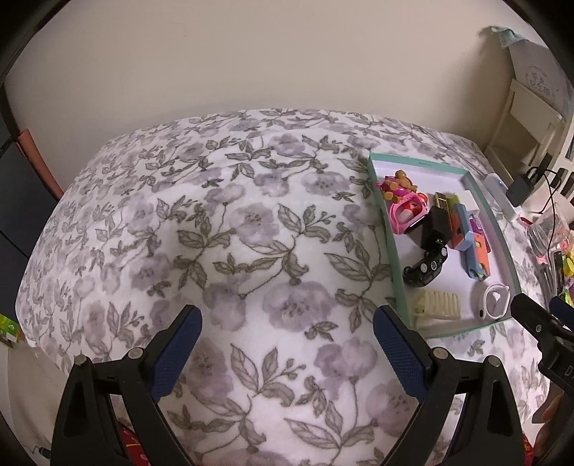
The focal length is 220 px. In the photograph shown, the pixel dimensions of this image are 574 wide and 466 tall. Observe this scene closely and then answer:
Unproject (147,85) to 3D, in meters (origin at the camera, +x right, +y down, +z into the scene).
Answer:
(-0.421, -0.488, 0.432)

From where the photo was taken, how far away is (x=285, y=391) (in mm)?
187

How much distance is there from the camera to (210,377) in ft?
0.64

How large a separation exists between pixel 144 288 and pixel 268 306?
0.17m

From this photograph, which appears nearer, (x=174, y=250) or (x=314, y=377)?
(x=314, y=377)

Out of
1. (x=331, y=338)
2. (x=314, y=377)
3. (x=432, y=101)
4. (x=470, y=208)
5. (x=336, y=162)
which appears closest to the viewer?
(x=314, y=377)

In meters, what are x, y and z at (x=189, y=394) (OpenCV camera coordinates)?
(-0.105, 0.160, 0.183)

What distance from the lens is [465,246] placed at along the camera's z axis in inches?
9.34

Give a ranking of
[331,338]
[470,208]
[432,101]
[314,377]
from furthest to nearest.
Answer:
[432,101] → [470,208] → [331,338] → [314,377]

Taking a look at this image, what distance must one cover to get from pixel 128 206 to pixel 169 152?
16.9 cm

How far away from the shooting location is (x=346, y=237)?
0.920 ft

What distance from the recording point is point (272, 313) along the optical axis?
0.23 meters

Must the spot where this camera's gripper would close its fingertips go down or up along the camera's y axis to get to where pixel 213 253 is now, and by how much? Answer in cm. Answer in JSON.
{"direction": "up", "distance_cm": 2.6}

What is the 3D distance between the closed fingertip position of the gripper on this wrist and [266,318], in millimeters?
111

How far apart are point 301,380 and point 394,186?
0.834 ft

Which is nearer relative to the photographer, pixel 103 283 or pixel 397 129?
pixel 103 283

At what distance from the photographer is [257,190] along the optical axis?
333 mm

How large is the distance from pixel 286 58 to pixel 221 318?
560mm

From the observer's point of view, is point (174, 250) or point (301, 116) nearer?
point (174, 250)

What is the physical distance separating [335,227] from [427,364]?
239 mm

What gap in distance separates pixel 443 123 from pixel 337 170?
43.8 centimetres

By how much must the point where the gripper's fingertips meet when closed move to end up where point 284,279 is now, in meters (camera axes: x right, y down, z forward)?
(-0.002, 0.003, 0.123)

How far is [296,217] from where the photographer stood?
0.30 metres

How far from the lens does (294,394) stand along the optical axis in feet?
0.61

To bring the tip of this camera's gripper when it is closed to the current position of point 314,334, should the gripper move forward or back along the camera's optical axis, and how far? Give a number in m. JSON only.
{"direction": "forward", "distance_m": 0.088}

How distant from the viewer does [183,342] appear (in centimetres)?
8.8

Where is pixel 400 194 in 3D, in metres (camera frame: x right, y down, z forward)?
(0.157, -0.071, 0.269)
